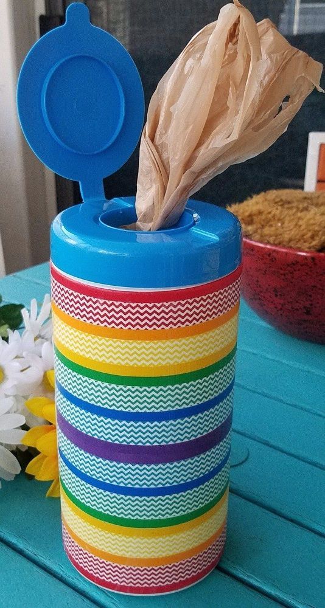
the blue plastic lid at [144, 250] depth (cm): 37.7
